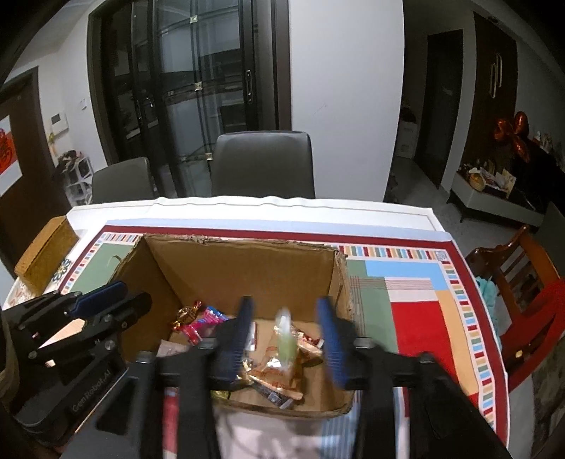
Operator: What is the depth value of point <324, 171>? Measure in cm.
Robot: approx. 122.8 cm
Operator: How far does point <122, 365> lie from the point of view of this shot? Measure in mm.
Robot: approx. 74 mm
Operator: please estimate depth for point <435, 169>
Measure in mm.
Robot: approx. 2178 mm
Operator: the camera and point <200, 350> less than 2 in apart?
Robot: no
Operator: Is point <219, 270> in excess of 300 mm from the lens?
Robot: no
